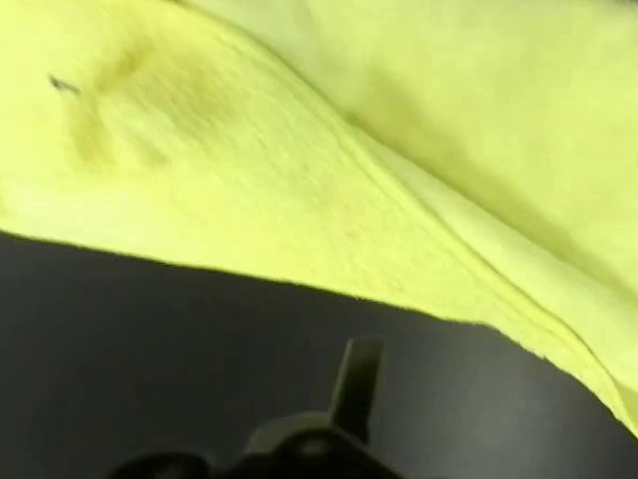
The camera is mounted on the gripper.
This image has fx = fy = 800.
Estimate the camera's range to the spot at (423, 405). ~0.357 m
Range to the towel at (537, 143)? ~0.284 m
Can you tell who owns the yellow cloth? No, I can't tell from the photo who owns it.
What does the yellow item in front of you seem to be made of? Soft fabric
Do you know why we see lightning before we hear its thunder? Light travels much faster than sound, so the flash reaches us first.
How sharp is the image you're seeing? It's rather soft and a bit blurry, without much fine detail.
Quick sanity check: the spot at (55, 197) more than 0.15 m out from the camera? yes
